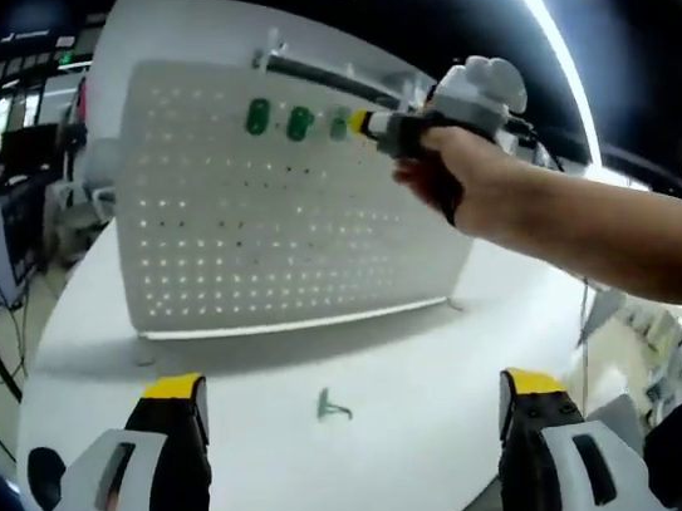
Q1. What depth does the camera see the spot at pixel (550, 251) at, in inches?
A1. Roughly 5.0 inches.

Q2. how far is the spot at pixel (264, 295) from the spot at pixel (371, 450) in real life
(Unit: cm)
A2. Estimated: 25.9 centimeters.

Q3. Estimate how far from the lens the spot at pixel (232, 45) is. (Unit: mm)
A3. Roughly 1862 millimeters from the viewpoint.

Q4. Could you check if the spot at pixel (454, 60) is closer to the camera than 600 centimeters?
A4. Yep

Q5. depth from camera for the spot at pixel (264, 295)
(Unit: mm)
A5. It's about 383 millimeters away.

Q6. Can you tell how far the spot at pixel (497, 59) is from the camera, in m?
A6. It's about 0.142 meters away.

